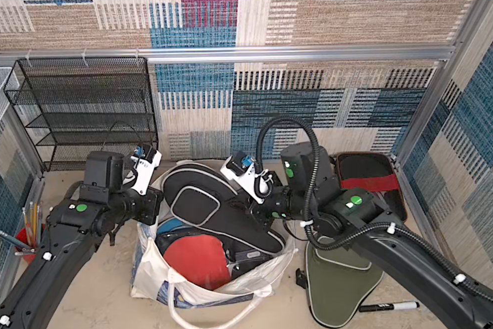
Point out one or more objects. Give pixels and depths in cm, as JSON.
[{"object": "black wire mesh shelf", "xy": [98, 107], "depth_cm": 111.7}]
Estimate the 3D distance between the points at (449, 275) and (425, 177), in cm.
79.5
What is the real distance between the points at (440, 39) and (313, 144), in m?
0.69
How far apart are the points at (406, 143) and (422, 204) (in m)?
0.20
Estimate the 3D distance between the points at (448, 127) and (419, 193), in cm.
23.0
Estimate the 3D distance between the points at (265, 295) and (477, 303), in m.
0.34
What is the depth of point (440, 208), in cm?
107.3
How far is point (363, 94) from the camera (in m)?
1.09
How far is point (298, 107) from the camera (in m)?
1.12
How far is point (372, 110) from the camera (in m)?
1.14
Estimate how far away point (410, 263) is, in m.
0.48
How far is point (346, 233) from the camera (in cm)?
52.3
